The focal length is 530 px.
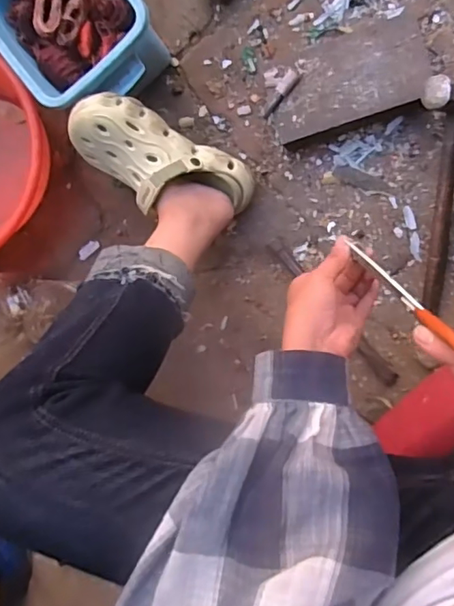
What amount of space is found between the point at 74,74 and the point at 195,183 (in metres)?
0.23

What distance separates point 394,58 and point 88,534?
638 mm

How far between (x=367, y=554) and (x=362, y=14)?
68.8cm

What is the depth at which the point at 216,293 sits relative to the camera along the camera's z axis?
2.740ft

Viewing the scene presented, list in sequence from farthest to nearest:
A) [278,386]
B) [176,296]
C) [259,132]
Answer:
[259,132], [176,296], [278,386]

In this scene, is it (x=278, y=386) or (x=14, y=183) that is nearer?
(x=278, y=386)

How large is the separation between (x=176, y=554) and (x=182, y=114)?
621mm

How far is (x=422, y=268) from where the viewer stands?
74.6 centimetres

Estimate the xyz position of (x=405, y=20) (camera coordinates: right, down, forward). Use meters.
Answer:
(0.237, -0.375, 0.649)

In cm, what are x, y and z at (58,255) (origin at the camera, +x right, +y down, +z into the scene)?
(-27.7, -8.3, 89.9)

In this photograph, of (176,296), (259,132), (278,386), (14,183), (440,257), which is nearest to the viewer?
(278,386)

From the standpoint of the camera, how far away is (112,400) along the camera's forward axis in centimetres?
48.0

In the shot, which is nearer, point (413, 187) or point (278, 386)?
point (278, 386)

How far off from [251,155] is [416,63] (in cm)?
26.8

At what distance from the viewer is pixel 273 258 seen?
805 mm

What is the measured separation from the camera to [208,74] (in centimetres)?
79.1

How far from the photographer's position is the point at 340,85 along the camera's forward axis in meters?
0.68

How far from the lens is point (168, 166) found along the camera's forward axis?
0.69 meters

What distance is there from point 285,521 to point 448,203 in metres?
0.49

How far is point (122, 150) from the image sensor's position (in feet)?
2.29

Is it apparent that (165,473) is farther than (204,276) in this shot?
No

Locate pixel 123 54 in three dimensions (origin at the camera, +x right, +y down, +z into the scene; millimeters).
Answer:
(-136, -331, 680)

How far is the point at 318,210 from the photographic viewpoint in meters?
0.77
